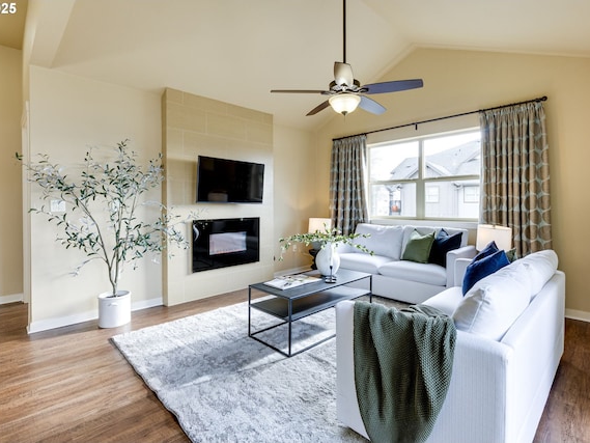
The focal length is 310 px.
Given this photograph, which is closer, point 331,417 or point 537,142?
point 331,417

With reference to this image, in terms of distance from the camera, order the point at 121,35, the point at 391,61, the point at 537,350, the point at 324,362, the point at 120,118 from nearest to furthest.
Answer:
the point at 537,350, the point at 324,362, the point at 121,35, the point at 120,118, the point at 391,61

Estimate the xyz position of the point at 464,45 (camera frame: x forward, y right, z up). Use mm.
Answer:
(3930, 2168, 2258)

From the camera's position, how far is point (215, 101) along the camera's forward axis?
14.1ft

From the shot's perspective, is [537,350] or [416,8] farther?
[416,8]

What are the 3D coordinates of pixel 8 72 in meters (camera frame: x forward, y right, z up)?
(4.09, -3.71, 1.94)

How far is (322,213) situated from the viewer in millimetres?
5956

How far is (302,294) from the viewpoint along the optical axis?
265 cm

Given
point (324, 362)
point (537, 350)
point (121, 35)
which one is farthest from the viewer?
point (121, 35)

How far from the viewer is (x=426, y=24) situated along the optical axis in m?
3.68

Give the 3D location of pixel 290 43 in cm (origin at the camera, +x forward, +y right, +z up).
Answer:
(383, -5, 221)

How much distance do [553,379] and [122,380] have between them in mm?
3072

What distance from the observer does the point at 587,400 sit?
196cm

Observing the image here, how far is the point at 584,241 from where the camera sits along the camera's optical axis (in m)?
3.32

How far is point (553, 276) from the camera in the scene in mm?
2226

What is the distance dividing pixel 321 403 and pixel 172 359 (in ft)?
4.24

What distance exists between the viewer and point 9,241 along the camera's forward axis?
164 inches

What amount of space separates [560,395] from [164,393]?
8.58 ft

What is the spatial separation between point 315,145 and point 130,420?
5137 millimetres

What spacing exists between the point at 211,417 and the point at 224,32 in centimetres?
360

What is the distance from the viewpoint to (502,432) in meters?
1.18

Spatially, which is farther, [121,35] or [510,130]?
[510,130]

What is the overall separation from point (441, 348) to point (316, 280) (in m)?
1.81
